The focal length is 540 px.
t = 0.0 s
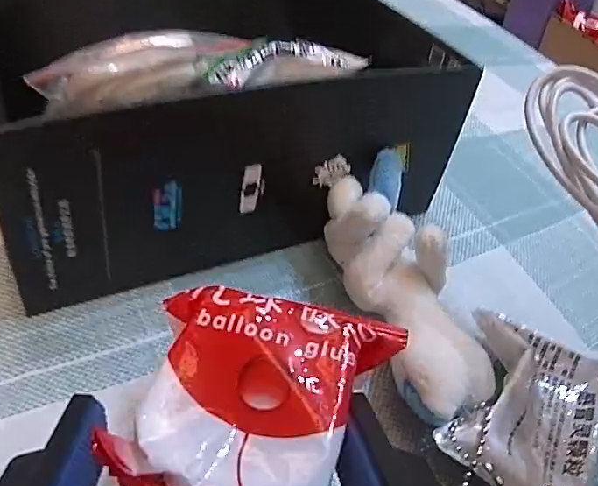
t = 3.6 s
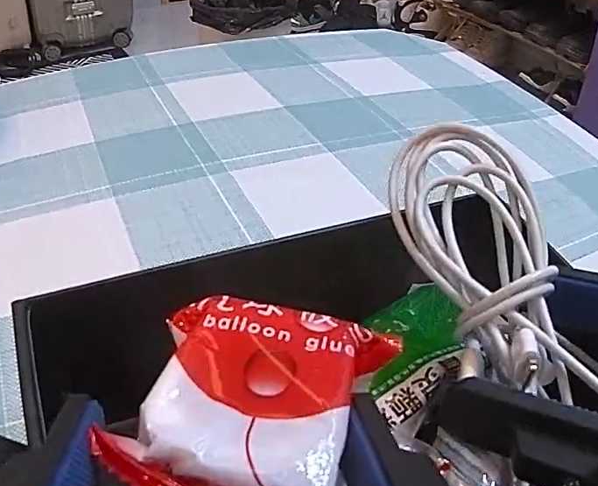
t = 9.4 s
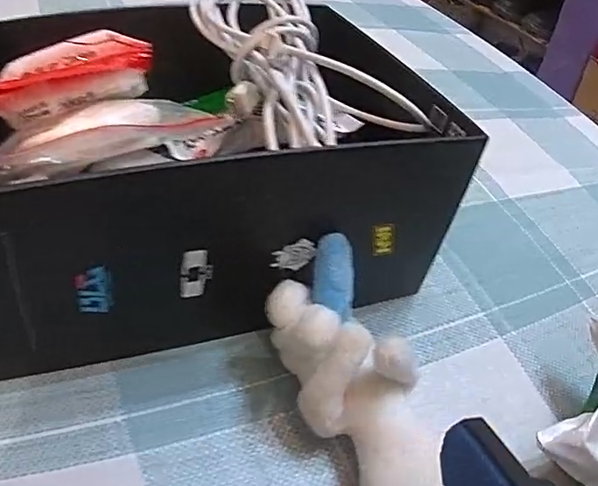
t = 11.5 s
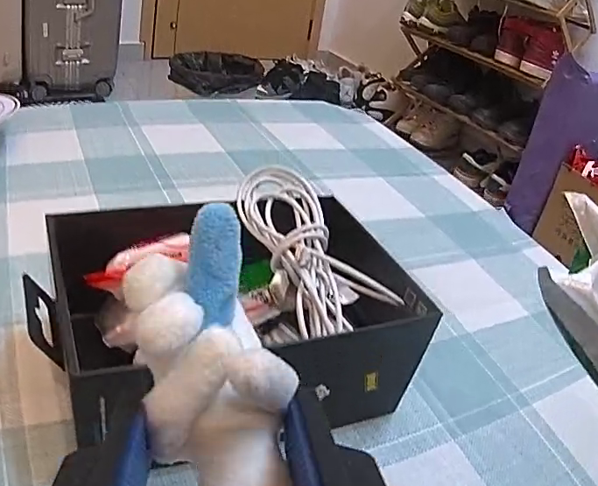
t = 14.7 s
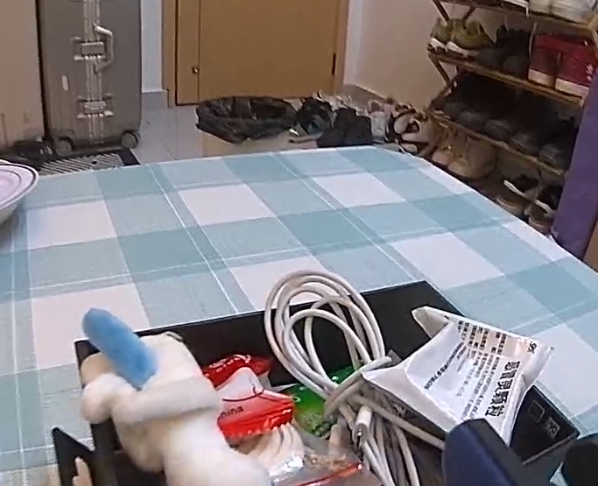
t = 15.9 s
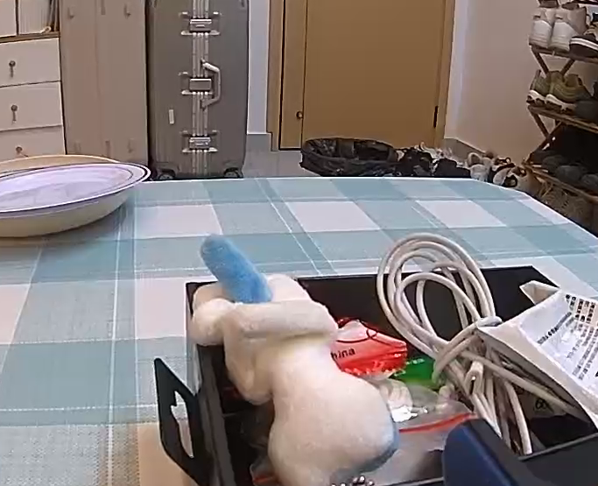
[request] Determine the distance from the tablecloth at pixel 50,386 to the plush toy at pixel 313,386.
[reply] 170 millimeters
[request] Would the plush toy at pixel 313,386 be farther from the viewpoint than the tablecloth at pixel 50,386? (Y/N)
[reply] N
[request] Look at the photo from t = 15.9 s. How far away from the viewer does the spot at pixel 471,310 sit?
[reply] 214 millimeters
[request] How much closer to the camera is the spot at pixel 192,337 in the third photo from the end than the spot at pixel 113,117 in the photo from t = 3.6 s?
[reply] 272 millimeters
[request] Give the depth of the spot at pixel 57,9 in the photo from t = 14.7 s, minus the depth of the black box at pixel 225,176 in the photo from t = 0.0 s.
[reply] 1353 millimeters
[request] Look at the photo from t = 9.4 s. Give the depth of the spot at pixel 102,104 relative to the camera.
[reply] 163 millimeters
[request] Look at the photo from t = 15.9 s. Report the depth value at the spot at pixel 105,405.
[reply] 245 millimeters
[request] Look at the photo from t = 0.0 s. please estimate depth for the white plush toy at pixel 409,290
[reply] 175 millimeters
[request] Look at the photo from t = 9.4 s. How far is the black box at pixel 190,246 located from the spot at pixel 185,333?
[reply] 39 millimeters
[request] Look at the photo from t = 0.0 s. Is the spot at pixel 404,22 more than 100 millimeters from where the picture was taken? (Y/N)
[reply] Y
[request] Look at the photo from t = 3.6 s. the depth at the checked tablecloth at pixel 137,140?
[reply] 357 millimeters
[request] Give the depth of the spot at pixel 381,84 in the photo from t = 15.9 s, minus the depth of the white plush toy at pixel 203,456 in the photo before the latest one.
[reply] 2382 millimeters
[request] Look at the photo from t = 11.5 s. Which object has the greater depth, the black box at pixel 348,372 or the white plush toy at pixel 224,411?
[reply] the black box
